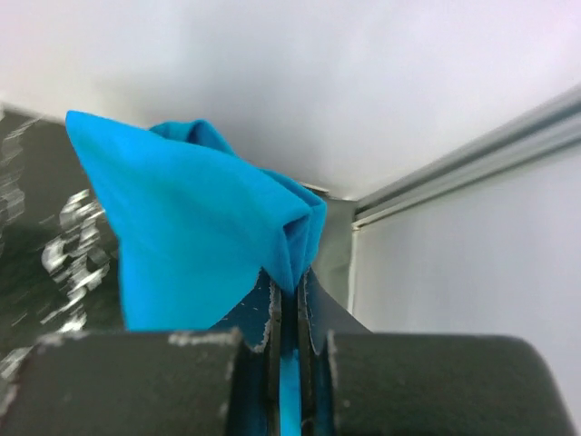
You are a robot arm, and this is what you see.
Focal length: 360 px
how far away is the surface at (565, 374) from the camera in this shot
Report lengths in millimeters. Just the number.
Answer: 224
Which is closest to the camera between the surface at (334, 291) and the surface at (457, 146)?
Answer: surface at (457, 146)
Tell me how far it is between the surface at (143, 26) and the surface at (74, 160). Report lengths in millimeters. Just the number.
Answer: 199
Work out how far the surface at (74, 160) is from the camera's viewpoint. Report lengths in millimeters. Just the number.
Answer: 364
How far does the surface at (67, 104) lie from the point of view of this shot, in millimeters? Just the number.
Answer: 338
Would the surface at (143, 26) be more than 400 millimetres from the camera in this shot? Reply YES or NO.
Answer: NO
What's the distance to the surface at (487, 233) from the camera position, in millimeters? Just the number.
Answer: 301
